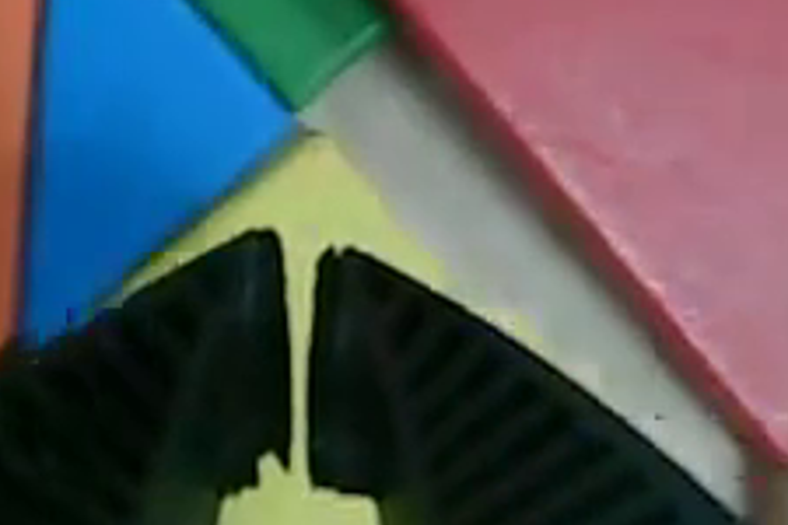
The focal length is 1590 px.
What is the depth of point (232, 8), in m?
0.158
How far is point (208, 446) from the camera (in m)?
0.113
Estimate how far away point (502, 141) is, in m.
0.162
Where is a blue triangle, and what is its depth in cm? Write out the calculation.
Location: (152, 117)
Edges: (35, 100), (294, 119)
Apparent size = sqrt((294 - 35)^2 + (119 - 100)^2) = 260 px
True size: about 2.5 cm
Depth = focal length * true size / apparent size = 1590 * 2.5 / 260 = 15.3 cm
